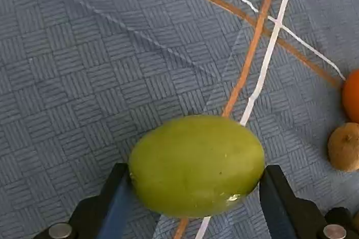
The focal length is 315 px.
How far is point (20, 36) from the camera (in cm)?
11.5
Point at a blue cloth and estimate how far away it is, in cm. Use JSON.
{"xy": [34, 34], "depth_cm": 11.7}
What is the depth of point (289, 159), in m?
0.152
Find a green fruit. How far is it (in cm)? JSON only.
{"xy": [196, 164], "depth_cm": 10.2}
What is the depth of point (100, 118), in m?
0.123
